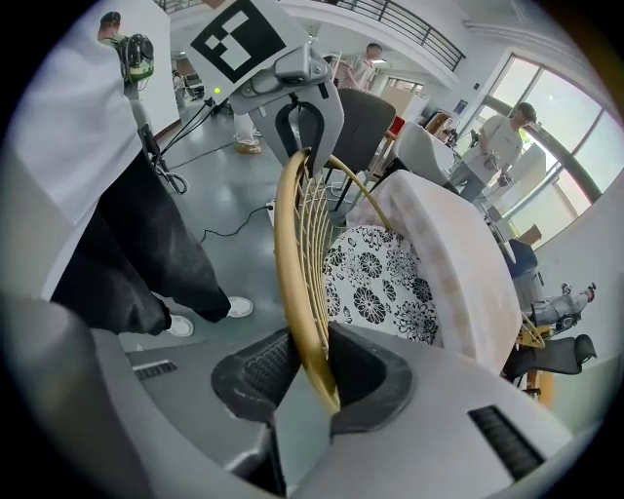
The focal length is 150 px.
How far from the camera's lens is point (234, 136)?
144.7 centimetres

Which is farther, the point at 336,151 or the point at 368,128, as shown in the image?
the point at 336,151

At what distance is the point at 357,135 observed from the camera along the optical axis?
1.845ft

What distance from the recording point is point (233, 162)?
1205 millimetres

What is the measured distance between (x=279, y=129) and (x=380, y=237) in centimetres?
42.0

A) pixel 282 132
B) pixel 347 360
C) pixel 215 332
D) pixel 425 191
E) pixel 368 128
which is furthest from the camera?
pixel 215 332

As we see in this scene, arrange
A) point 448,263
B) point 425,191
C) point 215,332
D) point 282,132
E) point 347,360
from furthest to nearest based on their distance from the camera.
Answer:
point 215,332, point 425,191, point 448,263, point 282,132, point 347,360

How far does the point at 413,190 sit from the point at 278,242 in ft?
1.371

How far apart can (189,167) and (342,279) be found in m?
1.697

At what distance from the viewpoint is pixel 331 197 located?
4.067 feet

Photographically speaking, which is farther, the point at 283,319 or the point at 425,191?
the point at 283,319

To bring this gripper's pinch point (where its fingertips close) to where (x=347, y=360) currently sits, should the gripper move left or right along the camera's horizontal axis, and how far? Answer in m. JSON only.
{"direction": "right", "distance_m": 0.027}

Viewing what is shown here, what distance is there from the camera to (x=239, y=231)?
890mm

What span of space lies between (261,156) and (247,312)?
1469 millimetres

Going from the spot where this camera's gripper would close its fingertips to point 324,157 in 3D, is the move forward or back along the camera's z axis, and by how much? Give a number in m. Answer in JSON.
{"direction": "forward", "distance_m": 0.056}

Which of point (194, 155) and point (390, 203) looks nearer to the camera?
point (390, 203)

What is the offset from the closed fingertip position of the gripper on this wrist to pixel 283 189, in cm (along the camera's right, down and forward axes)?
(-2.0, -10.5, 1.4)

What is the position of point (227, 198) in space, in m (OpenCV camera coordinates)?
(-0.654, -0.389, 0.989)

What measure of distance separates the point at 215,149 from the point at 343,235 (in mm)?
1781

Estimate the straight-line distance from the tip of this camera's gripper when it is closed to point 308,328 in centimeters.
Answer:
1.8

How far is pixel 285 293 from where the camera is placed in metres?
0.098

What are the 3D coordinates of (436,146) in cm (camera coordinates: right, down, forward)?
(79.0, -66.6, 66.7)

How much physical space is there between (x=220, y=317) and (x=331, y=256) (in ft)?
2.012

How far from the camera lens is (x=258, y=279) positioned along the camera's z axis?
30.90 inches

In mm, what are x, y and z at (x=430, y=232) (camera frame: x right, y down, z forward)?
(272, -40, 290)

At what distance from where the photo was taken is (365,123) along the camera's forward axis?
49.4 cm

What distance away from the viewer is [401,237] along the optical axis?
470mm
